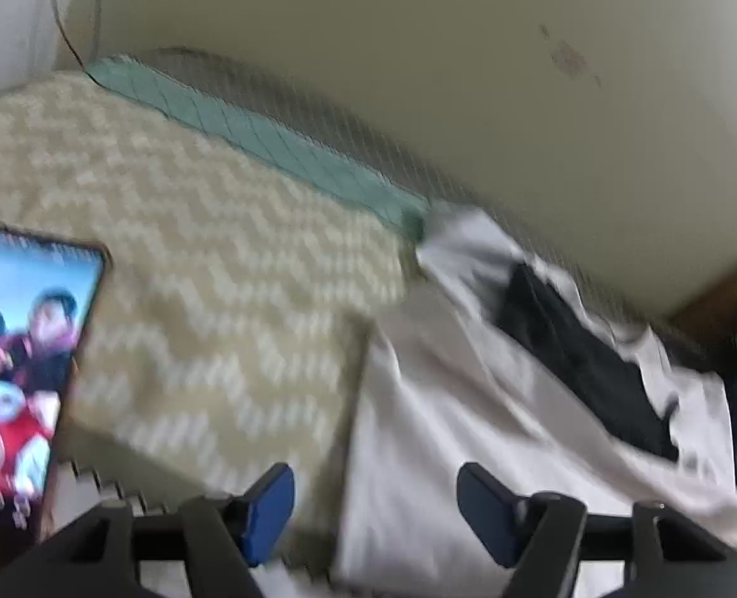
Is the spot at pixel (699, 323) or is the spot at pixel (108, 357) the farther one from the camera? spot at pixel (699, 323)
Is the spot at pixel (70, 320) nearer to the point the photo was taken from than the spot at pixel (463, 286)? (yes/no) Yes
Depth to the spot at pixel (430, 224), please. Answer in millimeters. Just the number. 415
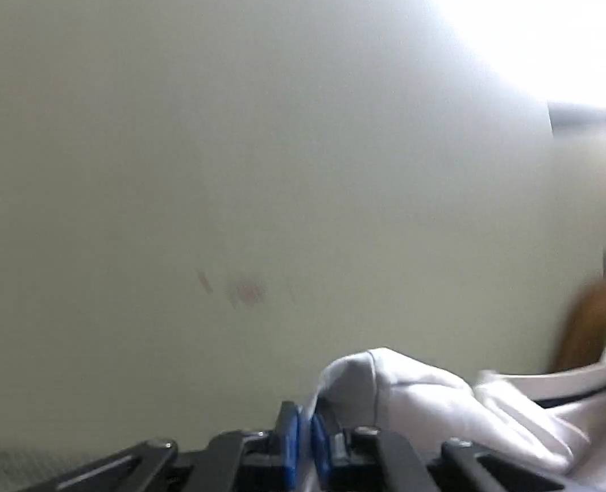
Depth to the spot at pixel (229, 26), please. Answer in millimeters. Just the number. 350
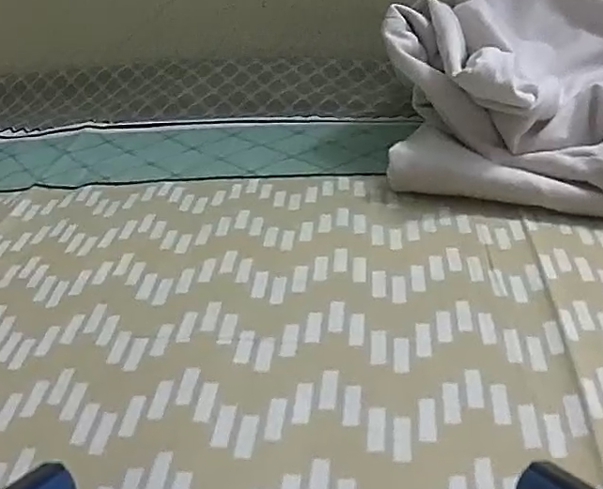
Depth to the spot at pixel (180, 463), please. Answer in millimeters. Just the number. 169
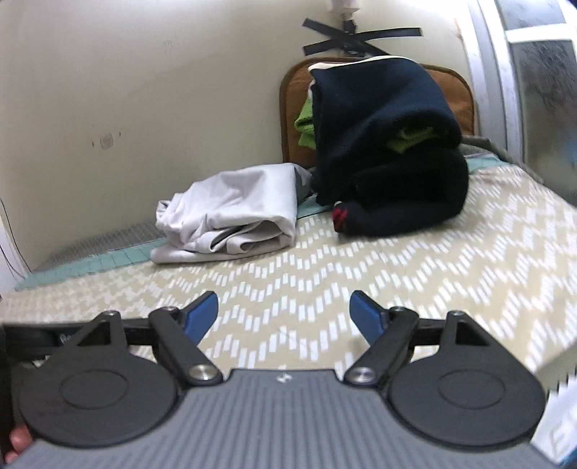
Depth to the spot at pixel (304, 429), please. Answer in millimeters. Just the number. 43
